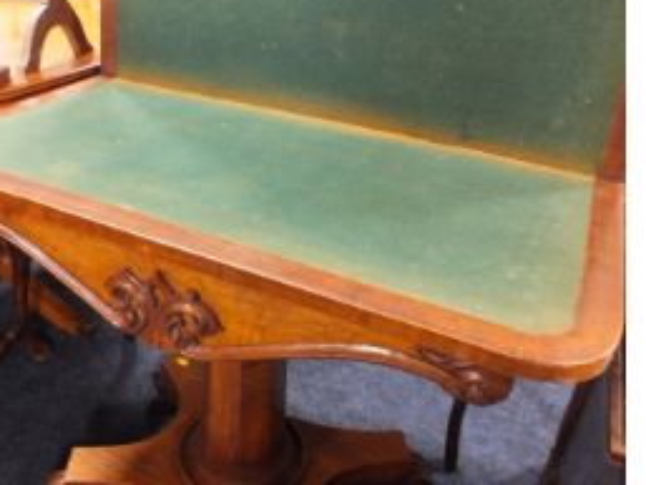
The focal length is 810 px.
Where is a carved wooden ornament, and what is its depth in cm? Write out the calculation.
Pixel: (159, 310)
Edges: (109, 287), (214, 332)
Span in pixels = √((214 - 109)² + (332 - 287)²) = 114 px
Real span ≈ 15.0 cm
Depth = focal length × real span / span in pixels = 810 × 15.0 / 114 = 106.6 cm
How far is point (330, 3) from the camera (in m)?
1.351
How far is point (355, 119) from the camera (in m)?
1.372
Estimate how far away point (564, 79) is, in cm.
121.9
